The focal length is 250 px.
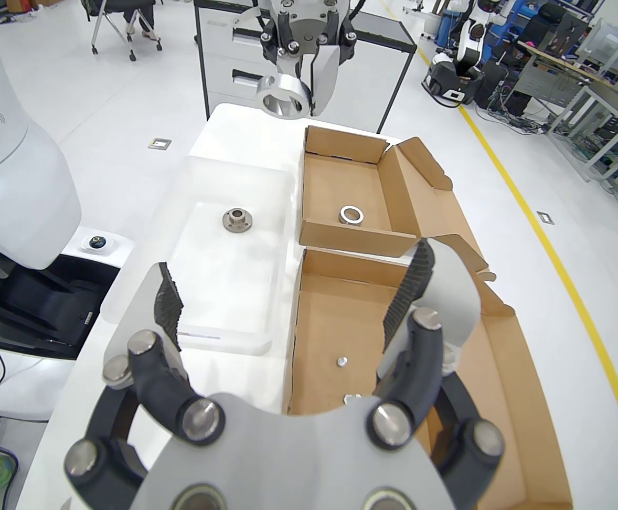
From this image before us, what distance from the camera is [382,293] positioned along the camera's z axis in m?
0.45

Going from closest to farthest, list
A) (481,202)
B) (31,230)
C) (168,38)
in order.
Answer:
(31,230), (481,202), (168,38)

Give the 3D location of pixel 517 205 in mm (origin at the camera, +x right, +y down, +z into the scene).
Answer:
(1710, -408, 2053)

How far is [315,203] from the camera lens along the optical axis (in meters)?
0.55

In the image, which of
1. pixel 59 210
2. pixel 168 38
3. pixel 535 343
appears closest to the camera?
pixel 59 210

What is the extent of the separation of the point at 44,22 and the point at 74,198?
4.44 metres

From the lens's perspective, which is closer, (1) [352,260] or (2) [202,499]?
(2) [202,499]

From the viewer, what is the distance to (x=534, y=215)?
2.02 meters

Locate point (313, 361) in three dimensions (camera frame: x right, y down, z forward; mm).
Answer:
(2, 155, 364)

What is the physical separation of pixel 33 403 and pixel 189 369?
592mm

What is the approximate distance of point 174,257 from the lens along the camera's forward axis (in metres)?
0.41

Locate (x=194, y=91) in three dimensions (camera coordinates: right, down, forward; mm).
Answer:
(-1032, -1443, 2110)

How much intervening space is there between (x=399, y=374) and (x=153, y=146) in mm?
2061

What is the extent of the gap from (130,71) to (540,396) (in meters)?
3.31

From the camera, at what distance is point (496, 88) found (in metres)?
3.02

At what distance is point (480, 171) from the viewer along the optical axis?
2.23 meters

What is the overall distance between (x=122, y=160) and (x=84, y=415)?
68.33 inches

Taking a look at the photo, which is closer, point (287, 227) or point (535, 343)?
point (287, 227)

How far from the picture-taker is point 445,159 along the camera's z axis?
2222 millimetres

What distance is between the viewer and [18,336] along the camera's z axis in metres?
0.61

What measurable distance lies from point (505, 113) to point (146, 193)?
166.99 inches

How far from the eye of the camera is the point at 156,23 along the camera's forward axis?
2.86 m

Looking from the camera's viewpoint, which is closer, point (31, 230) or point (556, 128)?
point (31, 230)
